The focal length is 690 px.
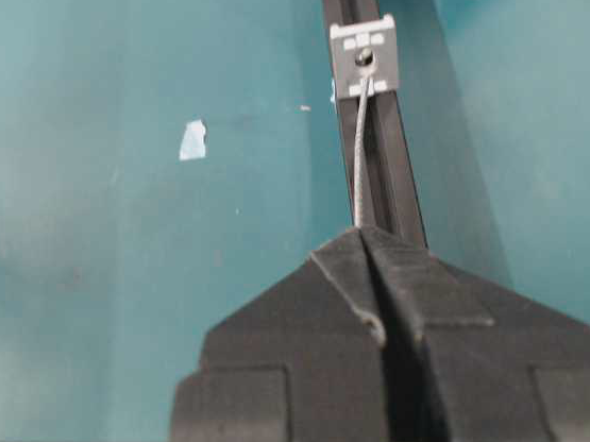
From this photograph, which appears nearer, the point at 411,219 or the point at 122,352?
the point at 411,219

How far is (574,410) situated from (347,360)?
0.99 inches

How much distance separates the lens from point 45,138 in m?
0.29

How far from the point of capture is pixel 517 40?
0.28 metres

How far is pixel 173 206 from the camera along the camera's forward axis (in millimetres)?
258

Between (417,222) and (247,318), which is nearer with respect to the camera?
(247,318)

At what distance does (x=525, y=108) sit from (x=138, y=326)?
0.16 m

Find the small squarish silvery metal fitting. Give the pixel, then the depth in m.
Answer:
(365, 56), 0.209 m

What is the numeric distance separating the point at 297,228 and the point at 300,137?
1.63 inches

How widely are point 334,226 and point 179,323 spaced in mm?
62

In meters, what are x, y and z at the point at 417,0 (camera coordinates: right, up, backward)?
(0.053, 0.095, -0.298)

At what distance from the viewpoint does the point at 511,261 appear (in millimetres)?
224

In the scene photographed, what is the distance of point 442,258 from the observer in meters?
0.23

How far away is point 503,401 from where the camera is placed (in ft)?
0.24

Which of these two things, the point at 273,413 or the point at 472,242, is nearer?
the point at 273,413

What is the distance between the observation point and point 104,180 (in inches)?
10.64

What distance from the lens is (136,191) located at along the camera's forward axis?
26.5cm

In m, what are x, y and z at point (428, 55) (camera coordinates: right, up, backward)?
(0.054, 0.067, -0.279)
